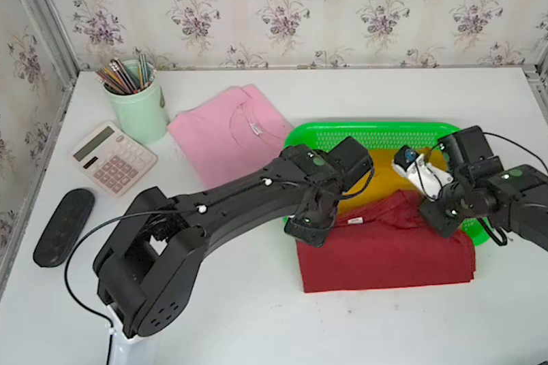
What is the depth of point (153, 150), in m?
1.078
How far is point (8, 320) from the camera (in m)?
0.854
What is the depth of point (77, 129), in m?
1.099
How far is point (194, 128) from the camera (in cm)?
110.0
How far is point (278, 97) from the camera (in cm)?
118.6
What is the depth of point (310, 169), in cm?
63.7
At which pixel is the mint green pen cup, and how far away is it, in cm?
(142, 116), 104.6 cm
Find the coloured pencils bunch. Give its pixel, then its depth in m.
(117, 78), 1.025 m
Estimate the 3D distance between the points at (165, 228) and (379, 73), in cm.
82.4
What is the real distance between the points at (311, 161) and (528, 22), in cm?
80.2
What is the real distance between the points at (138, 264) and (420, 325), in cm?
55.1
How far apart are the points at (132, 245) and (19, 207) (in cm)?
67.9
